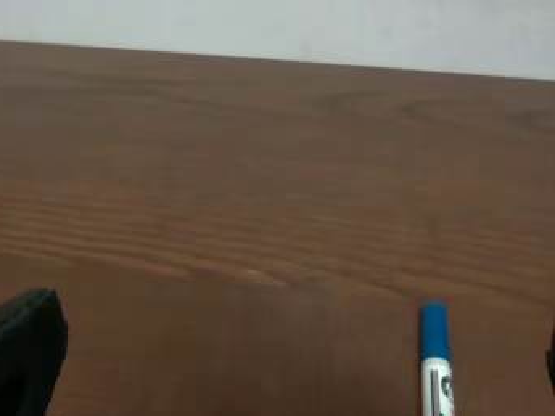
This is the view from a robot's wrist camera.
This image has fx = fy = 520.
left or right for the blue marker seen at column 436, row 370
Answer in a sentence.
That's right.
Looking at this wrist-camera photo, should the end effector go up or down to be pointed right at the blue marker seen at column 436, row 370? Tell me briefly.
Looks like down.
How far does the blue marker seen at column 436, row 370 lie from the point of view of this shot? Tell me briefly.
Approximately 0.260 m.
